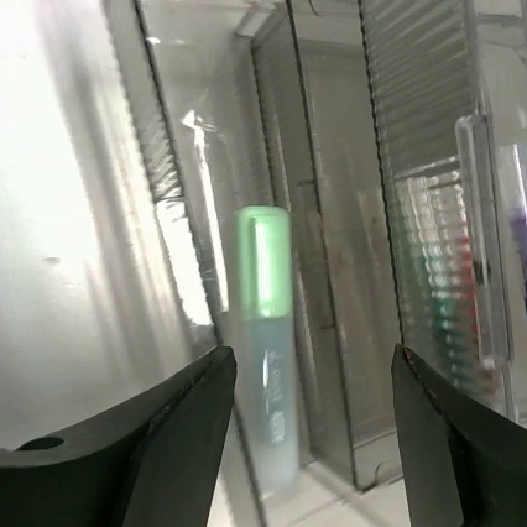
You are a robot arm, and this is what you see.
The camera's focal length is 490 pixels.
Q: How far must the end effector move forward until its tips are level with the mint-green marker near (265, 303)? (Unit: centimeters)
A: roughly 4.2 cm
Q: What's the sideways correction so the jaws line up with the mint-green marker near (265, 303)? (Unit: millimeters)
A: 21 mm to the left
